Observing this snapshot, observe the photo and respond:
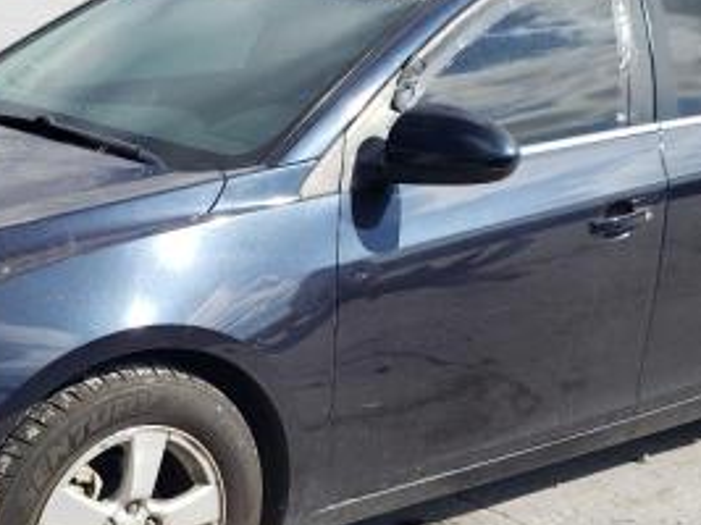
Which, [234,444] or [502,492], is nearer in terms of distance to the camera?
[234,444]

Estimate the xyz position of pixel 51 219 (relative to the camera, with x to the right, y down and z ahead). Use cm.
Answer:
(-63, -9, 287)

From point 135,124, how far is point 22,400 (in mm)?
1080

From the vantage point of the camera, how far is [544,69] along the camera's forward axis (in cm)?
380

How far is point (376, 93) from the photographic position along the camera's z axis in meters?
3.40

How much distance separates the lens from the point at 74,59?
4.12m

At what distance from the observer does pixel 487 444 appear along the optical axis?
12.1ft

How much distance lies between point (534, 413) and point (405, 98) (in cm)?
96

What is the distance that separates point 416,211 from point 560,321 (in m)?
0.61

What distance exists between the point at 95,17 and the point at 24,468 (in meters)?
2.10

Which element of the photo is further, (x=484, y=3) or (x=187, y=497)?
(x=484, y=3)

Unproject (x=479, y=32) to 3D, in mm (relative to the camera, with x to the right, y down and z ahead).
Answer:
(331, -597, 3669)

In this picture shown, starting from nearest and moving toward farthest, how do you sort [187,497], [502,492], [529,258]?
[187,497], [529,258], [502,492]

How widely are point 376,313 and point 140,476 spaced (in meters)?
0.72

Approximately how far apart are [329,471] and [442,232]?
0.65 m

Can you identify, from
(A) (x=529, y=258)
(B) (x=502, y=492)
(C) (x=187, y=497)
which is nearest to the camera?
(C) (x=187, y=497)

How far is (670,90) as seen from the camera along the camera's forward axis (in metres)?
4.08

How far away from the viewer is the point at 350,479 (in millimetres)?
3370

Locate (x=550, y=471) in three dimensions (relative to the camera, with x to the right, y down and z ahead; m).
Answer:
(0.64, 0.67, 4.47)

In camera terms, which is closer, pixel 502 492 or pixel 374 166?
pixel 374 166

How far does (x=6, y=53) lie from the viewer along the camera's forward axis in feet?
14.5

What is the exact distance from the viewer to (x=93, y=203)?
2.96m

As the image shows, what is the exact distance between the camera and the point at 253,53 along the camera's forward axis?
12.2 feet
